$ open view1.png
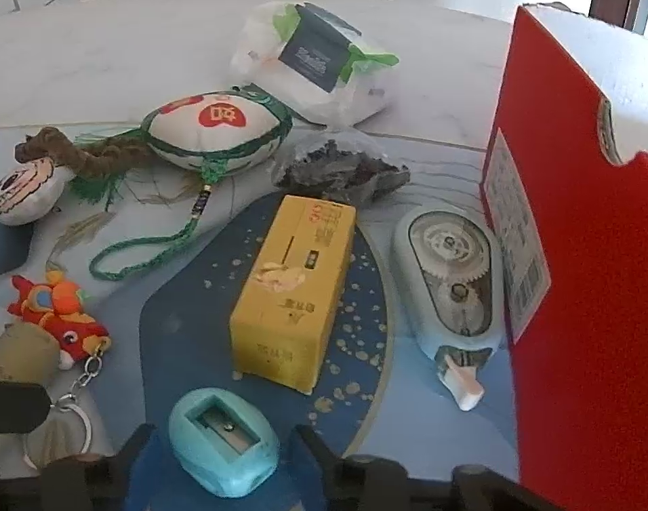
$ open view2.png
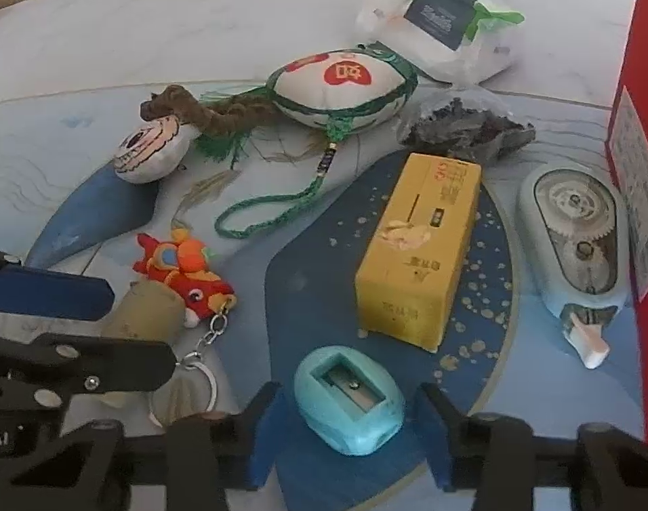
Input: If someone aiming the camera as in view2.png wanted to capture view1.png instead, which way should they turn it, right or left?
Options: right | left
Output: right
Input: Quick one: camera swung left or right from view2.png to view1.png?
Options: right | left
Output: right
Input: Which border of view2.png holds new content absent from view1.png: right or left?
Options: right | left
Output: left
